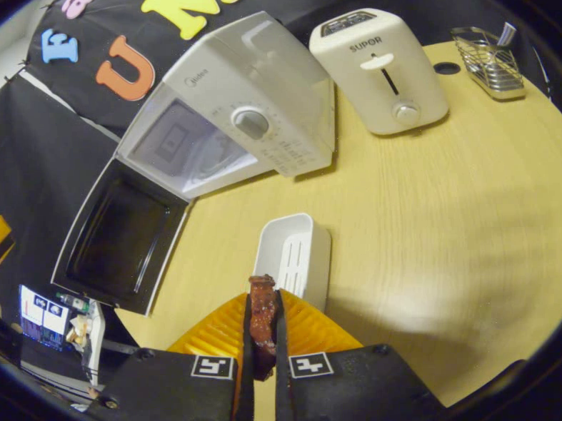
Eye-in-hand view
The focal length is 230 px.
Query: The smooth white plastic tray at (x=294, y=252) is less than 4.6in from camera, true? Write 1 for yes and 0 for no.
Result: 0
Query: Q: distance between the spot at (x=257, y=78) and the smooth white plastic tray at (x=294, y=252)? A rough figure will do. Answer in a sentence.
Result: The distance from the spot at (x=257, y=78) to the smooth white plastic tray at (x=294, y=252) is 9in.
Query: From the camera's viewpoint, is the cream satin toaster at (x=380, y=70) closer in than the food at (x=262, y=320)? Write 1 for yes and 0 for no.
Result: 0
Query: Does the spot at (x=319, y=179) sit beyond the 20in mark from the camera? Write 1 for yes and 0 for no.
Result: 0
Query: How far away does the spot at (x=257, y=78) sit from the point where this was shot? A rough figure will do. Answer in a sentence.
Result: The spot at (x=257, y=78) lies at roughly 8in from the camera.
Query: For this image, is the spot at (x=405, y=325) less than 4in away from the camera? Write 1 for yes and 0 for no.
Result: 0
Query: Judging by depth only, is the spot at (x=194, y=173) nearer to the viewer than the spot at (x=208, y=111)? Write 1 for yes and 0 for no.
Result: 0
